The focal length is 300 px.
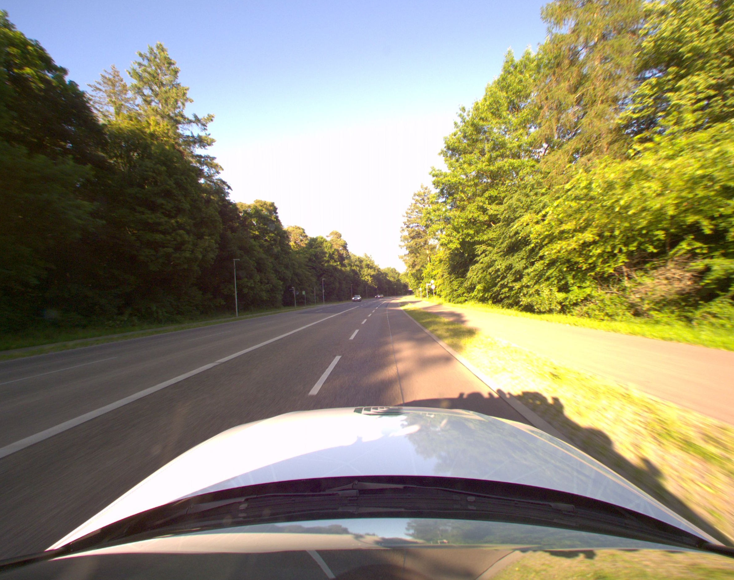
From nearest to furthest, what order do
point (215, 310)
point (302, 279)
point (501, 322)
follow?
point (501, 322) < point (215, 310) < point (302, 279)

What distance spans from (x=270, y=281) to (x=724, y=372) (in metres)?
39.1

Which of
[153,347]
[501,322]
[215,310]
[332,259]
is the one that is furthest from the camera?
[332,259]

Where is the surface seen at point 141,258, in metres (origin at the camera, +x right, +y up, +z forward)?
(-13.58, 1.85, 18.47)

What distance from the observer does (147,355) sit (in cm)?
856

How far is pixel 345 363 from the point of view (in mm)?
6940

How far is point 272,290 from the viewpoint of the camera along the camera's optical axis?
43.2m

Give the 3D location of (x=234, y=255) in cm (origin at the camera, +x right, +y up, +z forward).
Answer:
(-1271, 325, 2918)

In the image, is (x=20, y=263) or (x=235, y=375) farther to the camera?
(x=20, y=263)

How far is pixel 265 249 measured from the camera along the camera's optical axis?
43174 mm

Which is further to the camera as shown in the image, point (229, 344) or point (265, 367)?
point (229, 344)

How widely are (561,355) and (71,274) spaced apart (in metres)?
24.5

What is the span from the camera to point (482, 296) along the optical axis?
3056 centimetres

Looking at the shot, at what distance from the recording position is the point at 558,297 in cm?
1492

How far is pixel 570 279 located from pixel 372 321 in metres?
10.5

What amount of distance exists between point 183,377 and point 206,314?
28.5 m

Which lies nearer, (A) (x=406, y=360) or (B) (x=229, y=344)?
(A) (x=406, y=360)

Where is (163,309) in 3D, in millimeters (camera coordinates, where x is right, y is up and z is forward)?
(-14674, -1388, 22067)

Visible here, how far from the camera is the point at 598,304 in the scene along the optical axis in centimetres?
1310

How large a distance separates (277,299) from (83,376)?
116 feet

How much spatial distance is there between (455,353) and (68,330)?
19.2 metres

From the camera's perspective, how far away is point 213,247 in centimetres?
2197

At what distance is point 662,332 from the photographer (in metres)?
8.41
